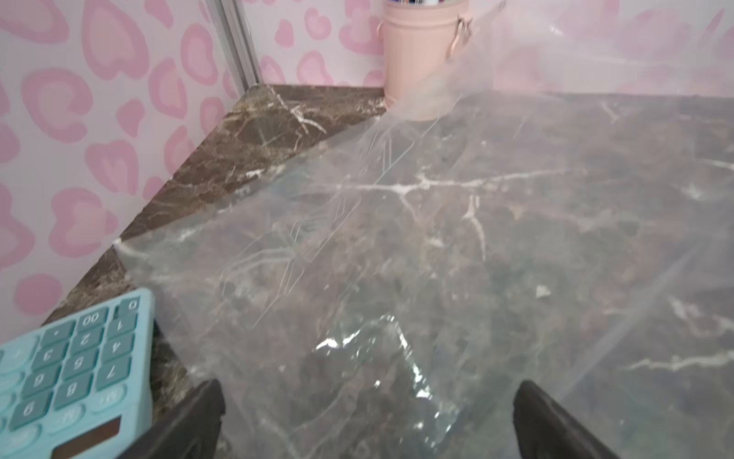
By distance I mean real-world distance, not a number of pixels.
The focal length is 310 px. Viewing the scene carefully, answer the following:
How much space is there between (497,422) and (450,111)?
31.7 cm

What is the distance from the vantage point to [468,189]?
0.29m

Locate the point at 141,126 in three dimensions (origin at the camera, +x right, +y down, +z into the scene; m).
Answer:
(-0.260, -0.111, 0.350)

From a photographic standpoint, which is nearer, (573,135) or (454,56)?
(454,56)

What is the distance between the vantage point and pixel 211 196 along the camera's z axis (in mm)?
315

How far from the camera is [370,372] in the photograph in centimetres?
19.6

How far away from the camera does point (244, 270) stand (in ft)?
0.83

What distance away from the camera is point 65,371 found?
0.614 feet

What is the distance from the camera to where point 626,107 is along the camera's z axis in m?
0.37

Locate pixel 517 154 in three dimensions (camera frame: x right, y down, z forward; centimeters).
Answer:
(15.8, -7.4, 32.3)

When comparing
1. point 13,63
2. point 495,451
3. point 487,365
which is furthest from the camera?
point 13,63

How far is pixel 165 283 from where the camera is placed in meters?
0.25

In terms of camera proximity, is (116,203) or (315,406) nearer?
(315,406)

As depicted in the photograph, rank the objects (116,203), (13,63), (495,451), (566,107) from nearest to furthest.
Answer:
1. (495,451)
2. (13,63)
3. (116,203)
4. (566,107)

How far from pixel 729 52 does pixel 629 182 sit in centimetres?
25.3

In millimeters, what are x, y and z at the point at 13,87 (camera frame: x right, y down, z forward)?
(-284, -107, 241)

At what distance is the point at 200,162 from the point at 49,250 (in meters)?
0.15

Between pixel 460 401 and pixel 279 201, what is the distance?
221mm

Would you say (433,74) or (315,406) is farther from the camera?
(433,74)

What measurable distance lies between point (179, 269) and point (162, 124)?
21.7 cm

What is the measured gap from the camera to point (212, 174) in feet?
1.11

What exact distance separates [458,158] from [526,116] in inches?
4.67

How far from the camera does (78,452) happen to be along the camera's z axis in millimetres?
156
